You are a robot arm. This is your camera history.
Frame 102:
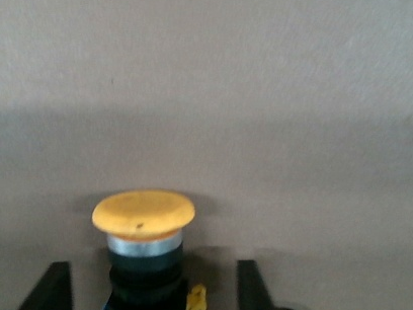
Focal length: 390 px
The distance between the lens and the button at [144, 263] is 14.3 centimetres.
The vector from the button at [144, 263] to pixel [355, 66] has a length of 10.8 centimetres.
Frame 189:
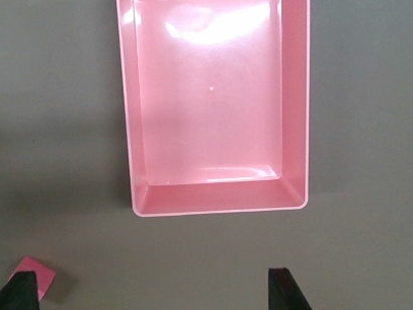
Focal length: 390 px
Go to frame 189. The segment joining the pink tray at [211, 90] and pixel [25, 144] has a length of 30.8 centimetres.
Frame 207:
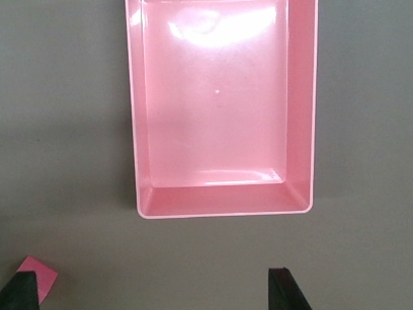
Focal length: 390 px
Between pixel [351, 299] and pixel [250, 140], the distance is 33.7 centimetres.
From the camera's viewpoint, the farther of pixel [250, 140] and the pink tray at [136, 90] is pixel [250, 140].
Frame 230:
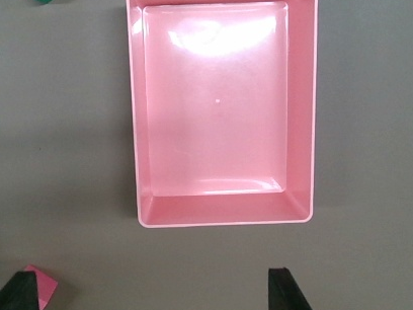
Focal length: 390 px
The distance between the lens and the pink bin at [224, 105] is 61.6 centimetres.
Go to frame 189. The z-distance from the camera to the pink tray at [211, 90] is 60.7 centimetres.
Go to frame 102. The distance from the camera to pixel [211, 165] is 15.6 centimetres.
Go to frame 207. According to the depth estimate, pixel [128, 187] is 63.5 centimetres from the camera.
